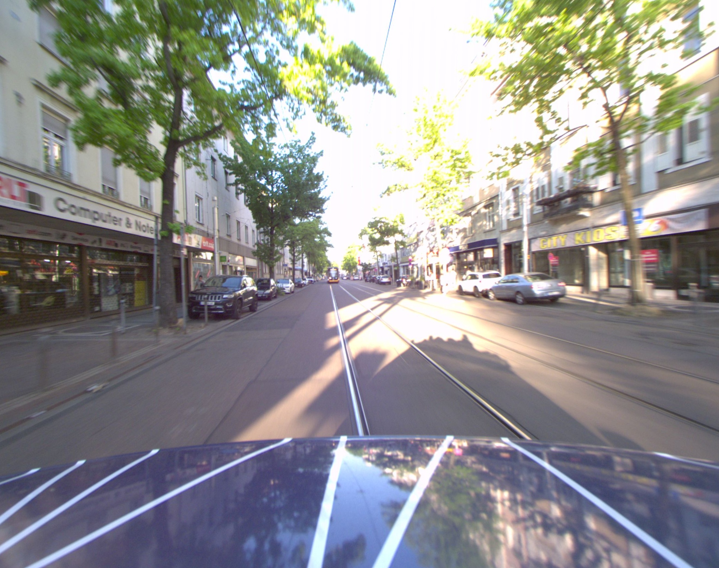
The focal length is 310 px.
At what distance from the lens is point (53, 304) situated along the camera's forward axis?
32.2ft

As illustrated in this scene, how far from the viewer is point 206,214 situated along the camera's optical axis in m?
22.7

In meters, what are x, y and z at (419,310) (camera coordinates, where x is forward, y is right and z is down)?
(14.10, 2.60, 1.16)

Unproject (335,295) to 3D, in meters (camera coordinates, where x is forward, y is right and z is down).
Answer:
(25.99, -2.13, 0.94)

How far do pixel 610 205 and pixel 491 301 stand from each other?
23.2 ft

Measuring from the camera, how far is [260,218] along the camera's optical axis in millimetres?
28405

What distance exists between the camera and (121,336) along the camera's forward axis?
28.0ft

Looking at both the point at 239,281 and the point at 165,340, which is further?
the point at 239,281

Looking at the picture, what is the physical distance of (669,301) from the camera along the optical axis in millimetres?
13430

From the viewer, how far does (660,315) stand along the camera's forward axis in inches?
411

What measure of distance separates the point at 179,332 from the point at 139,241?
572cm

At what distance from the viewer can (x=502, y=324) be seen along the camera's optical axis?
32.7ft

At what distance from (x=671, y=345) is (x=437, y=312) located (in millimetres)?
6935

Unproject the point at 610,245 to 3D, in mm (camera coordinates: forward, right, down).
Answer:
(15893, 12129, -1867)

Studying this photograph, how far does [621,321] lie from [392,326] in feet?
23.2

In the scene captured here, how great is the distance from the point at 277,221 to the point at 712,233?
23.6 meters

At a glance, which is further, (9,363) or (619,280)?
(619,280)

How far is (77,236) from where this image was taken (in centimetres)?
1071

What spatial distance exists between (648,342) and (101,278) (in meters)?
18.4

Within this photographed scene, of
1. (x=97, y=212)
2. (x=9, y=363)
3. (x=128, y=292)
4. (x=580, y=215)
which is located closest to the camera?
(x=9, y=363)

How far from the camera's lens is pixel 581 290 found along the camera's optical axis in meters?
17.8

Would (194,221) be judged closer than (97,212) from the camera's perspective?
No

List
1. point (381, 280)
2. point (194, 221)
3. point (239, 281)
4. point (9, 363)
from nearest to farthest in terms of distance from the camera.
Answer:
point (9, 363) → point (239, 281) → point (194, 221) → point (381, 280)
